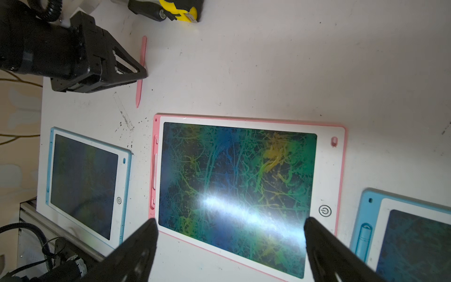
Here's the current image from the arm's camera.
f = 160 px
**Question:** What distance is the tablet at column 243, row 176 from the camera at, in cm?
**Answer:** 21.9 cm.

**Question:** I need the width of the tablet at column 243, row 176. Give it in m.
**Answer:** 0.186 m.

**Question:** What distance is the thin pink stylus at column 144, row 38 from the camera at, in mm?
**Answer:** 282 mm.

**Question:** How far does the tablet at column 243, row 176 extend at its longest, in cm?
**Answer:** 28.0 cm.

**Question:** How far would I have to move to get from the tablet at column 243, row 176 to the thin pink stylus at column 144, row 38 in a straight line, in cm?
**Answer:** 28.2 cm.

